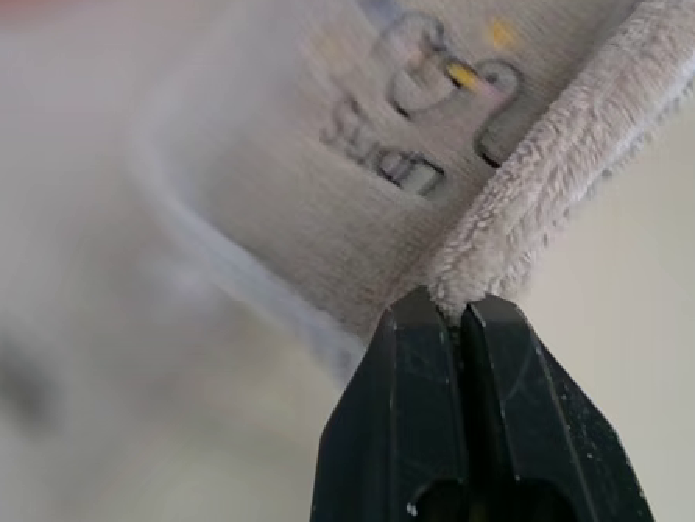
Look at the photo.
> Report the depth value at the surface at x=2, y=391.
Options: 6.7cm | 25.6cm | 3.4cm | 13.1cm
25.6cm
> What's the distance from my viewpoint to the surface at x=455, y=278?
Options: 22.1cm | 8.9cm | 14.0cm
8.9cm
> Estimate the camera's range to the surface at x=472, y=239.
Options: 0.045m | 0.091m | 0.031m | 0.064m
0.091m
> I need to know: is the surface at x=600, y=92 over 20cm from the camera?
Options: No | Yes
No
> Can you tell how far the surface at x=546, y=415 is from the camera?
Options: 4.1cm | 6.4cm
6.4cm
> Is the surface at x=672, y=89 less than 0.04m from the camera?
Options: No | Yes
No
